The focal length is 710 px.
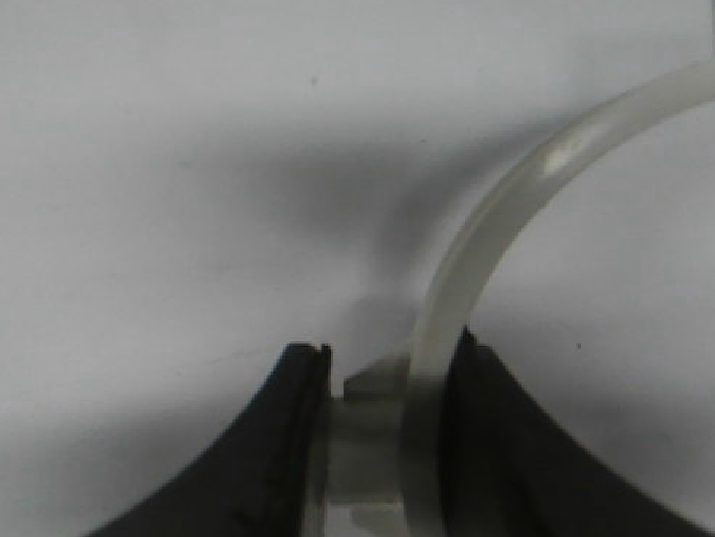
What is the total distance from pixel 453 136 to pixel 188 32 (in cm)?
6.6

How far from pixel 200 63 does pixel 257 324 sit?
61 millimetres

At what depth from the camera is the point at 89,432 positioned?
165 mm

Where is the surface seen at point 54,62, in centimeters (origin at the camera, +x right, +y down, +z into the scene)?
(-6.7, -4.6, 16.0)

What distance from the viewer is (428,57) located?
0.169m

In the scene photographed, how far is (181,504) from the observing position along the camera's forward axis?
0.075 meters

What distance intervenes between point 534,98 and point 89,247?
0.359 feet

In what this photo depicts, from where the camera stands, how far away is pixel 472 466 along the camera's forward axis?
96 millimetres

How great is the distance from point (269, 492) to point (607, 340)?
123mm

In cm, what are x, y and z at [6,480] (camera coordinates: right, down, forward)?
(-7.6, 4.6, 16.3)

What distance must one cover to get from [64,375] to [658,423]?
14.2 cm

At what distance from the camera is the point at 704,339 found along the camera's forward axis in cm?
17.9

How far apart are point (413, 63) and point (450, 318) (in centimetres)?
8.0

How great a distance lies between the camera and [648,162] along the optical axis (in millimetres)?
176

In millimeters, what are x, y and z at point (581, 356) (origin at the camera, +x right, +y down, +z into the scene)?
(55, 22, 176)

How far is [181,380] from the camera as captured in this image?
0.166 m

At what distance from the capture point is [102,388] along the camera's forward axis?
0.540 feet

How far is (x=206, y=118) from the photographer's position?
16.4 cm
